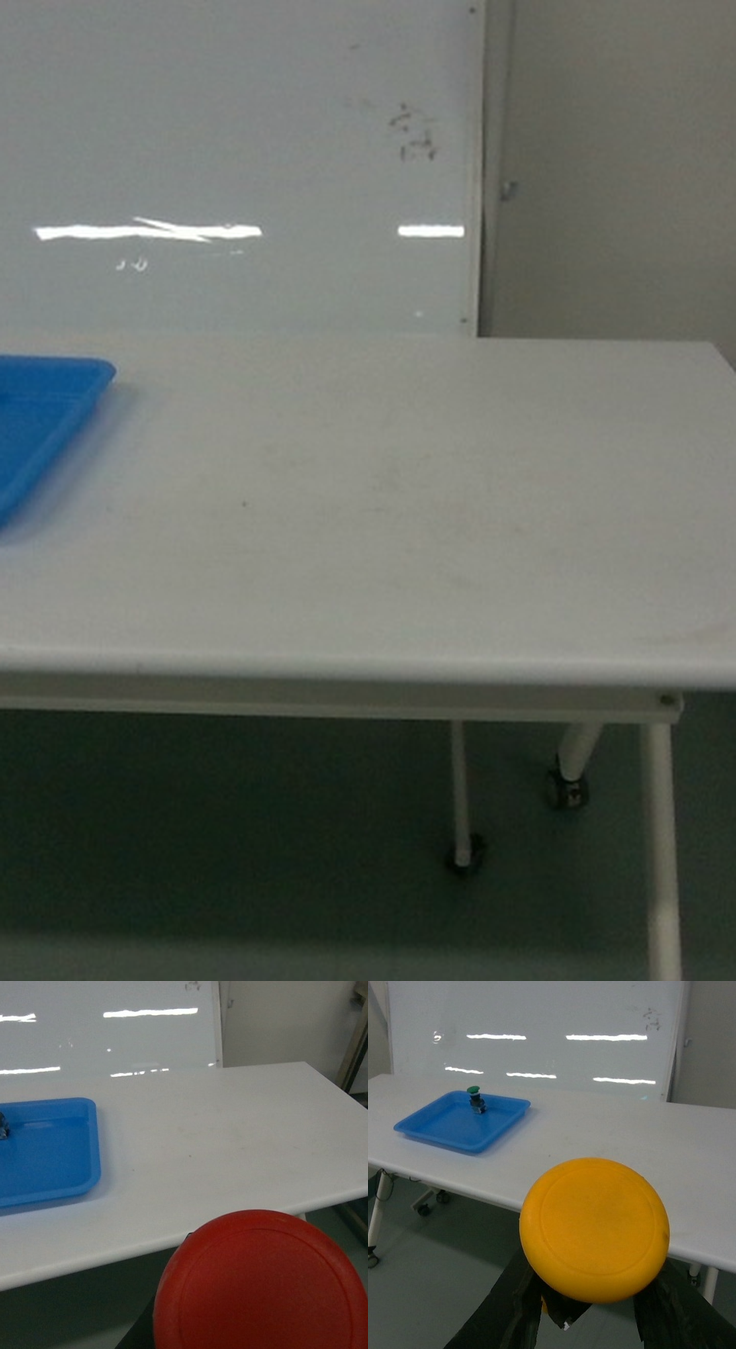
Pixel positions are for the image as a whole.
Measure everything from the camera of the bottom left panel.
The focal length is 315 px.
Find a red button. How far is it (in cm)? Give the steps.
Pixel: (263, 1285)
Edges: (159, 1281), (361, 1281)
Size in the image = 361 - 159 = 202 px
True size ≈ 4.5 cm
Distance from the camera = focal length · true size / size in the image = 315 · 4.5 / 202 = 7.0 cm
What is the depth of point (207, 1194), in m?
0.49
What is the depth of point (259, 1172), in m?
0.54
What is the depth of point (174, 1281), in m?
0.07
